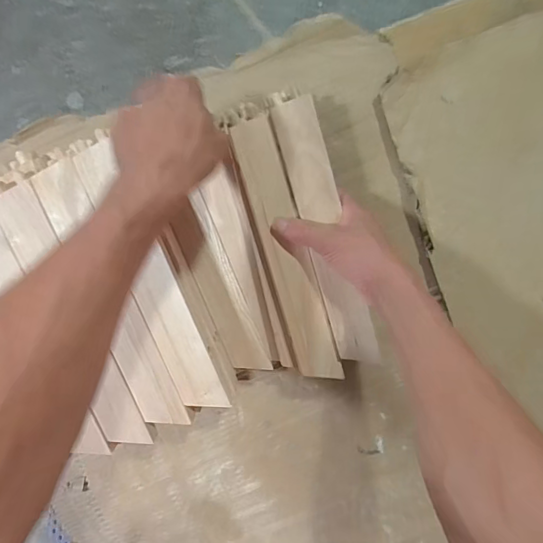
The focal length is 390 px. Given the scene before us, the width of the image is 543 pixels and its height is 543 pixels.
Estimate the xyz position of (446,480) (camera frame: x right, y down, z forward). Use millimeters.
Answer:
(118, 141, 266)

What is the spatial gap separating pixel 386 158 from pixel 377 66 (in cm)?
10.5

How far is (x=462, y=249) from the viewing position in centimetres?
47.1

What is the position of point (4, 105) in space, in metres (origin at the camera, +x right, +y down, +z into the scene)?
(-0.388, -0.242, 0.573)

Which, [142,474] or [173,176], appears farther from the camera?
[142,474]

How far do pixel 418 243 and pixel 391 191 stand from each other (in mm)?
72

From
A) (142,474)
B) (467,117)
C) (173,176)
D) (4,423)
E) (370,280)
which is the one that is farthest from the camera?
(142,474)

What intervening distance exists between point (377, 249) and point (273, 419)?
0.283 meters

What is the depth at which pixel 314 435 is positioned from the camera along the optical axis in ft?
1.706

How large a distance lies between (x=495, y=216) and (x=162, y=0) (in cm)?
53.4

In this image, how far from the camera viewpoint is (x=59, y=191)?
37.5 cm

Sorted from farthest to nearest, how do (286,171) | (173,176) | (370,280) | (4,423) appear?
1. (286,171)
2. (370,280)
3. (173,176)
4. (4,423)

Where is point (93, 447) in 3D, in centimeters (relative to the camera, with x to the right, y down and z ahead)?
(-18.7, 18.5, 41.4)

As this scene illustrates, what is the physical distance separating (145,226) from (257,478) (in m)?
0.412

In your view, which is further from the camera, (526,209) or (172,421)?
(526,209)

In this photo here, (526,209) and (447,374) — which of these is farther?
(526,209)

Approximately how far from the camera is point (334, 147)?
1.536ft

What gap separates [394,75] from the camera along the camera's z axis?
442 mm

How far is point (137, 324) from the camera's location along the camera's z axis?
15.51 inches

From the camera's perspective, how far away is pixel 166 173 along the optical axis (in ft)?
0.883

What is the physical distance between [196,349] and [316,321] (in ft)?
0.425

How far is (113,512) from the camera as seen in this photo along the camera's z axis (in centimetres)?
52.1

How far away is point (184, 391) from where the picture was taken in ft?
1.344
